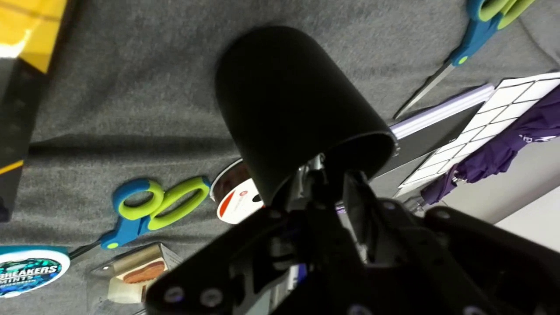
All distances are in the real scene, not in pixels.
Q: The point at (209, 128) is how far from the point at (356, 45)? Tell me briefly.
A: roughly 13.6cm
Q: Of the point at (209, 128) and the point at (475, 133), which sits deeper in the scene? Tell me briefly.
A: That's the point at (475, 133).
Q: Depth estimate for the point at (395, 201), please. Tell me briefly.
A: I'd say 13.3cm.
